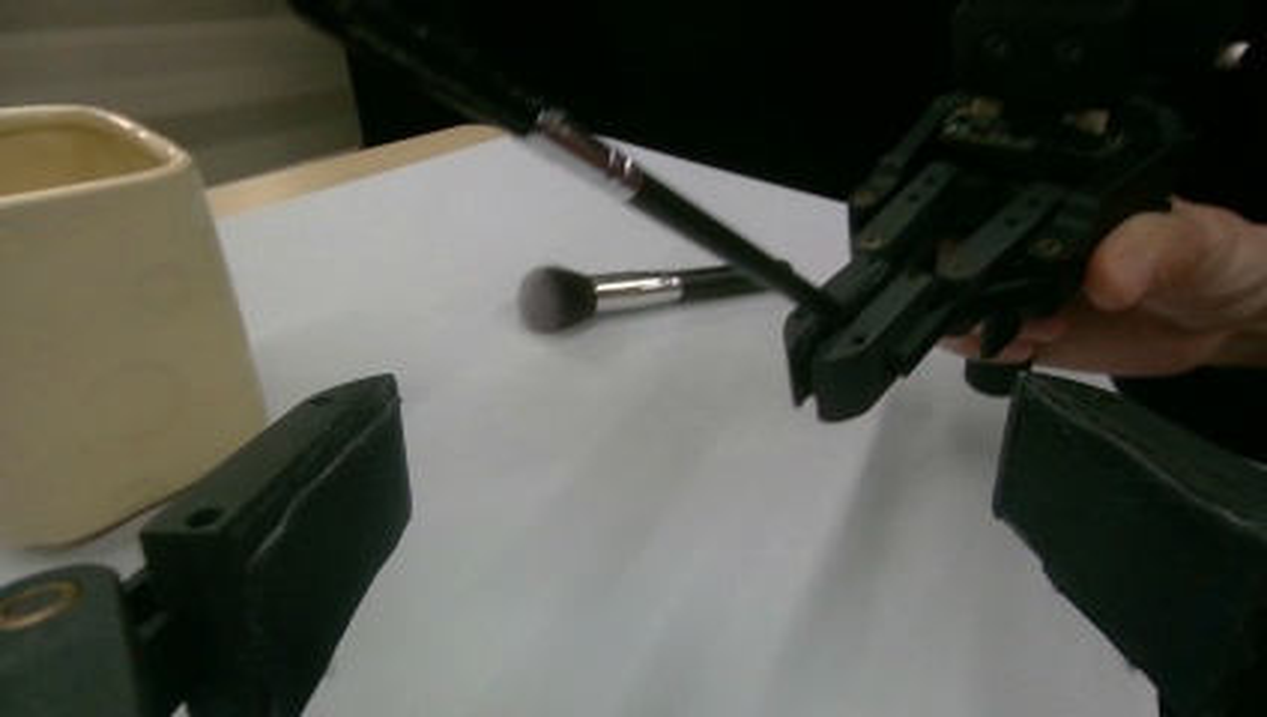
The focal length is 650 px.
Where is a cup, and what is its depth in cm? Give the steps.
Position in the image: (129, 380)
Edge pixels: (132, 123), (132, 515)
Size in the image = 515 - 123 = 392 px
Actual size ≈ 12.3 cm
Depth = focal length × actual size / size in the image = 650 × 12.3 / 392 = 20.4 cm
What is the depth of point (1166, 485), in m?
0.066
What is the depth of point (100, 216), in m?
0.165
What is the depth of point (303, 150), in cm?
160.6
